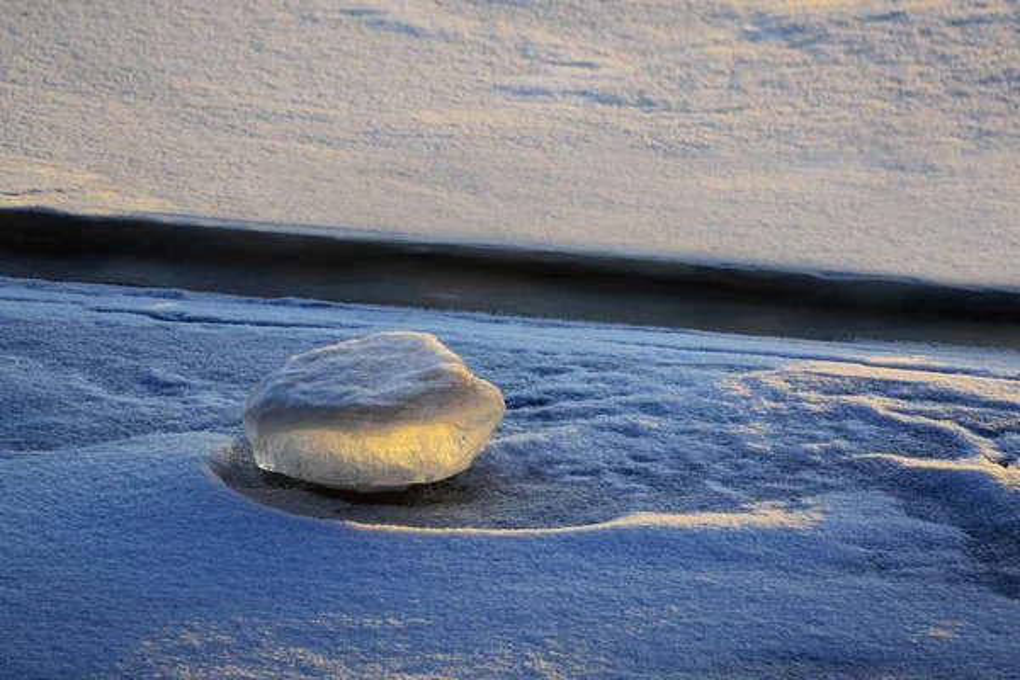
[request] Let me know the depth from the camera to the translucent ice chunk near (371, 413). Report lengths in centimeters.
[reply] 256.4 cm.
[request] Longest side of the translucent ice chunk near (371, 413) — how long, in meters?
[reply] 0.380 m.
